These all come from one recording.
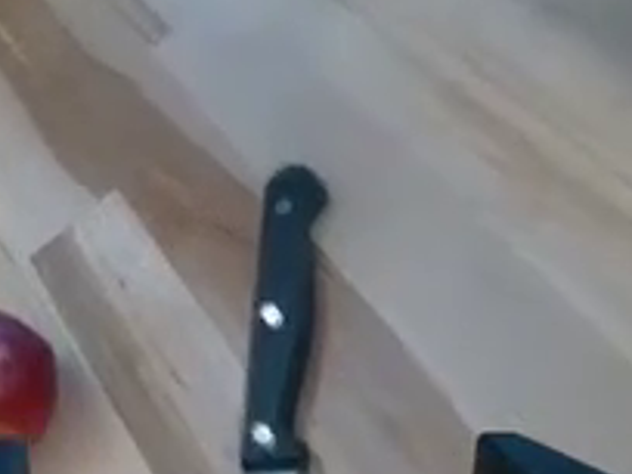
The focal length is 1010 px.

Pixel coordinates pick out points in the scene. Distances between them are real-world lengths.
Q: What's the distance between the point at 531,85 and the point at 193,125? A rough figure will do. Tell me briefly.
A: About 12 cm.
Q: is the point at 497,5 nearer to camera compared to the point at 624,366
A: No
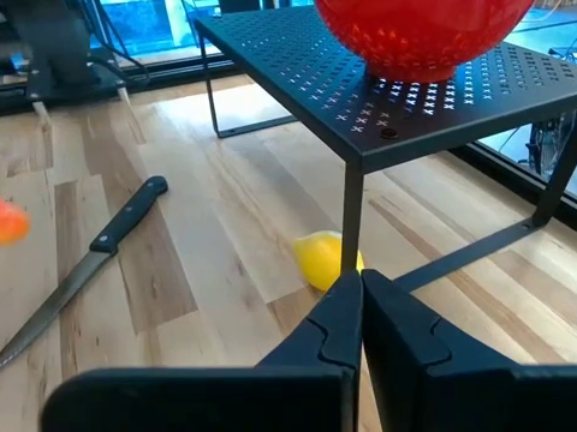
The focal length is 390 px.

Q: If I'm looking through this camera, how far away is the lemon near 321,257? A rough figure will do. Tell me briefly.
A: Estimated at 28 cm.
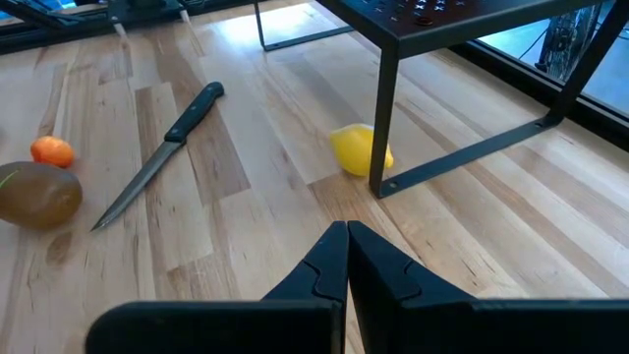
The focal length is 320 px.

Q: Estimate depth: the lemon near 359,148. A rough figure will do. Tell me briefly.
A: Estimated at 26 cm.
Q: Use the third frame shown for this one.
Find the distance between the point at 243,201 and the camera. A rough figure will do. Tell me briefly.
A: It's 27 cm away.
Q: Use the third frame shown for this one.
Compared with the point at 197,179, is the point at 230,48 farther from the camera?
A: Yes
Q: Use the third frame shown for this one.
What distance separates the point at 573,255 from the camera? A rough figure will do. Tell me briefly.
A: Roughly 22 cm from the viewpoint.
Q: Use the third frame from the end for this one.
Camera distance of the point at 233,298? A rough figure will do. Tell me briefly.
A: It's 34 cm away.
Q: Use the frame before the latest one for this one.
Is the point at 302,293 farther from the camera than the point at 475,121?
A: Yes
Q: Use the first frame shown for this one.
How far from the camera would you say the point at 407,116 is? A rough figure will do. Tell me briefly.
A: 35 cm from the camera.
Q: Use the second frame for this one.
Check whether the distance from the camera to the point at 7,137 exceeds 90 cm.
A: No
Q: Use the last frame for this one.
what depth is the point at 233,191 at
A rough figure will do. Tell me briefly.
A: Its depth is about 28 cm.
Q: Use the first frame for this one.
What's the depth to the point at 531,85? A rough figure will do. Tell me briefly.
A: 34 cm or so.
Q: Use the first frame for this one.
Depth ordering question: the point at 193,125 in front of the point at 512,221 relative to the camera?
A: No
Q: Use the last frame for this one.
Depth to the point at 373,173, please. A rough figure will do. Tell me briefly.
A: That's 25 cm.
